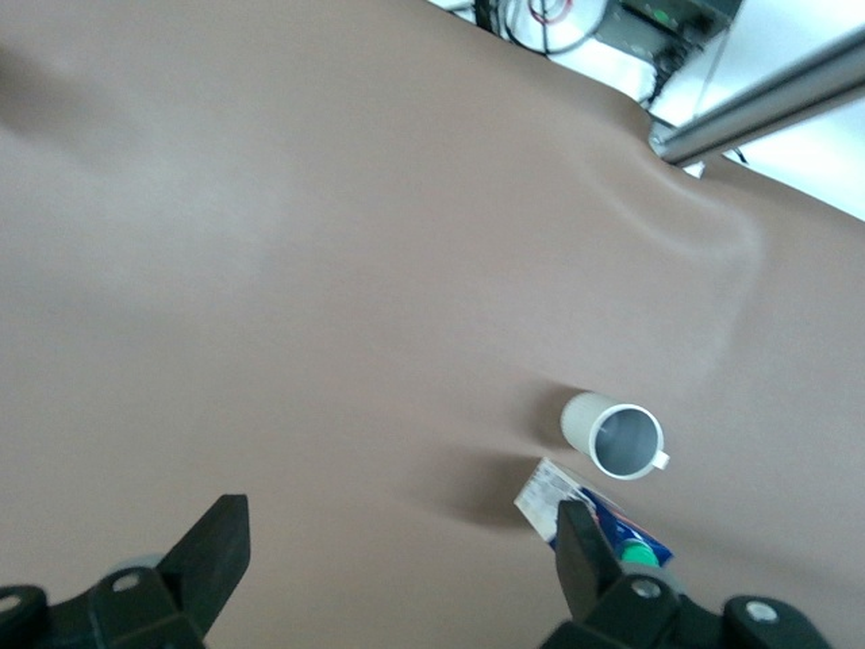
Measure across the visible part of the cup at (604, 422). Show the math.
Actual size ~ 11.9 cm
Opposite edges: (575, 398), (656, 467)
Size in the image = sqrt((656 - 575)**2 + (467 - 398)**2) = 106 px
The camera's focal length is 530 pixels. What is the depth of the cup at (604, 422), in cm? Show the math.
Distance = focal length * actual size / size in the image = 530 * 11.9 / 106 = 59.5 cm
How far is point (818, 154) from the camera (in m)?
0.68
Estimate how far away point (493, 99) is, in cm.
62.7
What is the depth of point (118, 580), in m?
0.10
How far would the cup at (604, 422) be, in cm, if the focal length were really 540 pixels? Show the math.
Distance = focal length * actual size / size in the image = 540 * 11.9 / 106 = 60.6 cm
